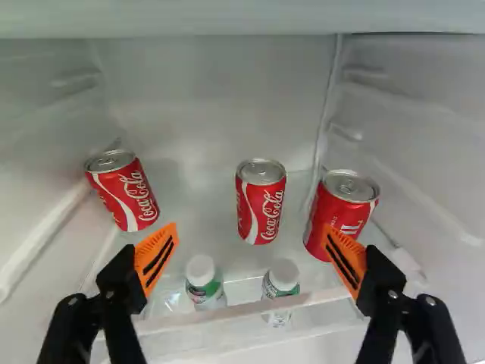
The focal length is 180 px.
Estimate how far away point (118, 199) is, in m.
0.22
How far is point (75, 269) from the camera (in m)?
0.20
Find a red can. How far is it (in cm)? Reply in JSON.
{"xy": [260, 202], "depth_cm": 20.3}
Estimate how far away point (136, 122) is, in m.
0.31
